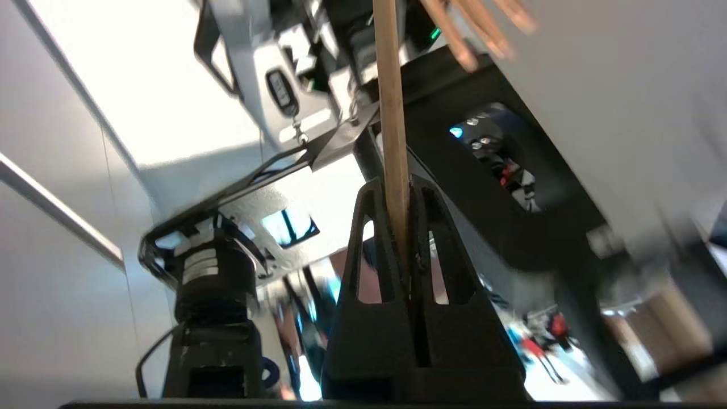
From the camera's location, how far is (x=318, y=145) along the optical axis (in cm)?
42.0

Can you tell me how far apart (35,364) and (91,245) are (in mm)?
257

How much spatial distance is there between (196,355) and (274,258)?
0.15 meters

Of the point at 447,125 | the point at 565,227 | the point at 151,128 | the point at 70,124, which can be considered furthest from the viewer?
the point at 151,128

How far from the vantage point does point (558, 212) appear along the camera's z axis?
28.3 centimetres

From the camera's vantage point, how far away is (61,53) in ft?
2.57

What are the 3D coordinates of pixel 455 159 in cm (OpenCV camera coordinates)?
(8.5, -4.6, 33.7)

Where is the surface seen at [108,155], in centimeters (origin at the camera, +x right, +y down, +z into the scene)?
(-57.7, -12.3, 84.2)

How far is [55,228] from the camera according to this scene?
1.579 ft

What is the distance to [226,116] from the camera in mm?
1078

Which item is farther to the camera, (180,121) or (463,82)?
(180,121)

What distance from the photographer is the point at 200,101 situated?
1.01 meters

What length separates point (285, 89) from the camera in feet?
1.46

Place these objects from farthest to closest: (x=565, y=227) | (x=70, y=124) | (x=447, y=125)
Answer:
(x=70, y=124), (x=447, y=125), (x=565, y=227)

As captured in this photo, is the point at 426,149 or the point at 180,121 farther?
the point at 180,121

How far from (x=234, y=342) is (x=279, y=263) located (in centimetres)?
13.6

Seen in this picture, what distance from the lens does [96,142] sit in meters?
0.79

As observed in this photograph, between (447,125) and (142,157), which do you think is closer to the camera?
(447,125)

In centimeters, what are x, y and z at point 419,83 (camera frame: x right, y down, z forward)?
(6.7, -14.8, 43.3)

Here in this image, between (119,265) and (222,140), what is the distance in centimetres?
56.7

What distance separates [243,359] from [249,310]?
0.184 feet

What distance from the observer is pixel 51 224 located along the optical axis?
47.5cm

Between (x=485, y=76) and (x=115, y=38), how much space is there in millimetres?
806
